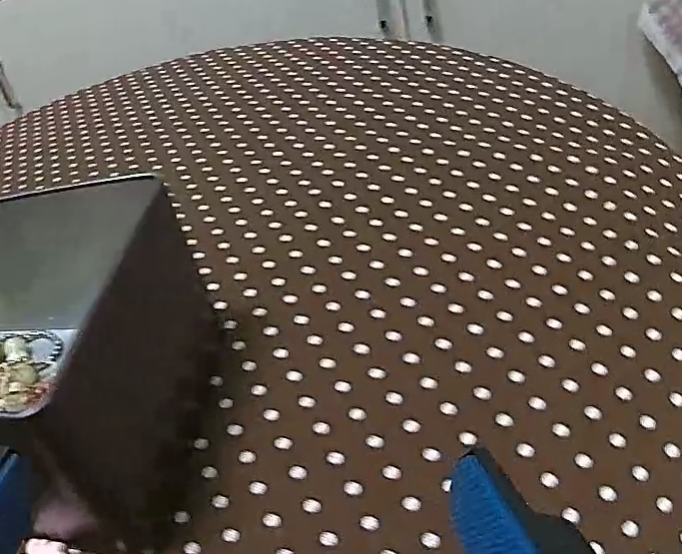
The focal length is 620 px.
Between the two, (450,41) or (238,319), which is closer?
(238,319)

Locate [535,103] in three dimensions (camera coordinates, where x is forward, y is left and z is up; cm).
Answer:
(30.7, -10.5, 9.1)

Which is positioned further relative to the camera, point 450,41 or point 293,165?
point 450,41

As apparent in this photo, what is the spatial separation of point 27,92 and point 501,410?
1082 mm

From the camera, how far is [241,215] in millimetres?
272

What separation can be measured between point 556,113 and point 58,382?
0.267 meters

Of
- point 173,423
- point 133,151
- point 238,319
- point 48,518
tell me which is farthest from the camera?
point 133,151

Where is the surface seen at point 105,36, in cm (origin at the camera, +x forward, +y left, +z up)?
(91.8, 37.9, 40.6)

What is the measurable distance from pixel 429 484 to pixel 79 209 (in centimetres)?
13.8

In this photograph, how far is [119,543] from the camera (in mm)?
148

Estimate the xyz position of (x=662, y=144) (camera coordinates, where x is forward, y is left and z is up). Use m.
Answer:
(0.261, -0.155, 0.062)

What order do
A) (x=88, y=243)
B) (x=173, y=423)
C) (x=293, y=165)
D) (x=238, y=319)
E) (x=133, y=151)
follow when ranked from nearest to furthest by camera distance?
1. (x=173, y=423)
2. (x=88, y=243)
3. (x=238, y=319)
4. (x=293, y=165)
5. (x=133, y=151)

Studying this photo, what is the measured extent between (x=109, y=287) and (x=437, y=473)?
9.9 cm

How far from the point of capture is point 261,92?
0.371m

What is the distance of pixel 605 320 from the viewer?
0.190 meters

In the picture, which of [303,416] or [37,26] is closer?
[303,416]

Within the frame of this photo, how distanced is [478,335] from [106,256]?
5.03 inches

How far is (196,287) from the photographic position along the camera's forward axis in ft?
0.627

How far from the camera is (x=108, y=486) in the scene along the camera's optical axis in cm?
13.3

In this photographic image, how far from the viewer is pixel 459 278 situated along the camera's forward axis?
218 mm

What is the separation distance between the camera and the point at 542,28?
880mm

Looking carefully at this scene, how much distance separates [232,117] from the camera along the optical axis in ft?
1.156

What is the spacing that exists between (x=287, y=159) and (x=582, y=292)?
0.161 m
